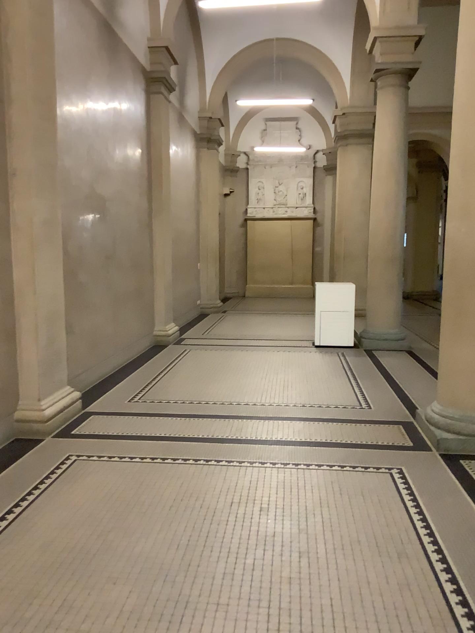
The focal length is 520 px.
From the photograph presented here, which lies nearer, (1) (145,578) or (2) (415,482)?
(1) (145,578)

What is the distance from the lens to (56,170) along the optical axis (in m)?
4.52

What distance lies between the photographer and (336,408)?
486cm

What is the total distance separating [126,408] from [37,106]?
2714 mm

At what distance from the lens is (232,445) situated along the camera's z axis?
4055 millimetres

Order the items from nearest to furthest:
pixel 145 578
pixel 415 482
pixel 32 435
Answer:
1. pixel 145 578
2. pixel 415 482
3. pixel 32 435

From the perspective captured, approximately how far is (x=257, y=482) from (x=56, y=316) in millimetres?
2367

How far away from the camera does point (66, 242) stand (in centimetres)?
478

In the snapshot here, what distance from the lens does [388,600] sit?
2.27 metres

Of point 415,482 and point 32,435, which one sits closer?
point 415,482

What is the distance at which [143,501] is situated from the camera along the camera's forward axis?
10.3ft

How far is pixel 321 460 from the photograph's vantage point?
3.77m

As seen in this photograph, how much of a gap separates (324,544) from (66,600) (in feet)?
4.13

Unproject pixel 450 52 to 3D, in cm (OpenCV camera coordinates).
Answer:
(164, -204, 406)

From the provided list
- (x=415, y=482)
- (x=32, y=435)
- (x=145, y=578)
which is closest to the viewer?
(x=145, y=578)

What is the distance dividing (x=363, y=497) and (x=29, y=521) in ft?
6.39

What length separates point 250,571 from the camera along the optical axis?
2.47 metres

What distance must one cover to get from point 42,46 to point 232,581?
13.7 ft

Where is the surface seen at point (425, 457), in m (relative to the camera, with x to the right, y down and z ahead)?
(1.35, 1.03, 3.79)

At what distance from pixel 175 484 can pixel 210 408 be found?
1542mm

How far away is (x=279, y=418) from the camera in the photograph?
15.3ft

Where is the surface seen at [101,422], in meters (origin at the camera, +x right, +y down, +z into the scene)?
(-1.19, 0.94, 4.55)
